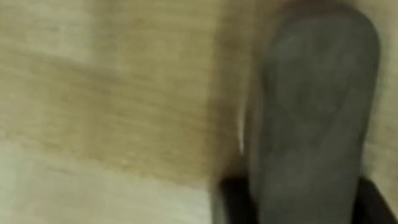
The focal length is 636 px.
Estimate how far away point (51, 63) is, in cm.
15.7
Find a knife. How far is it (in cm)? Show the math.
Position in the image: (315, 107)
Endpoints: (246, 159), (359, 177)
Span in pixels = √((359 − 246)² + (177 − 159)²) = 114 px
True span ≈ 2.7 cm
Depth = focal length × true span ÷ span in pixels = 636 × 2.7 ÷ 114 = 15.1 cm
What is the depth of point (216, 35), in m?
0.15
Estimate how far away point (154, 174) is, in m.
0.17
